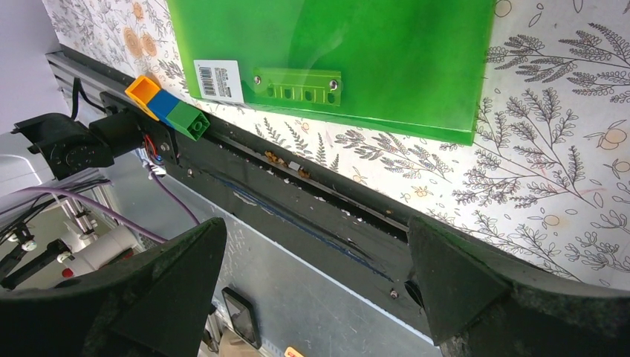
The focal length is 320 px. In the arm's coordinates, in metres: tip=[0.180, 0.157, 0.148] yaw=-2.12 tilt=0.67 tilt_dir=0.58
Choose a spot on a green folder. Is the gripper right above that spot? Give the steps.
Green folder: pixel (368, 63)
Going straight down, the gripper lands at: (424, 120)
Error right in the image ~ -0.051 m
Error up in the image ~ 0.033 m
Image right, in the arm's axes = (cos(yaw), sin(yaw)) = (cos(-2.12), sin(-2.12)) = (-0.522, -0.853)
Image up, in the arm's axes = (-sin(yaw), cos(yaw)) = (0.853, -0.522)
Move = error right * image right + error up * image up = -0.051 * (-0.522, -0.853) + 0.033 * (0.853, -0.522) = (0.055, 0.026) m
Target = tip + move = (0.180, 0.157) + (0.055, 0.026) = (0.235, 0.183) m
Length of the move = sqrt(0.055**2 + 0.026**2) = 0.061 m
Lined up (within 0.02 m)? 0.061 >= 0.02, so no
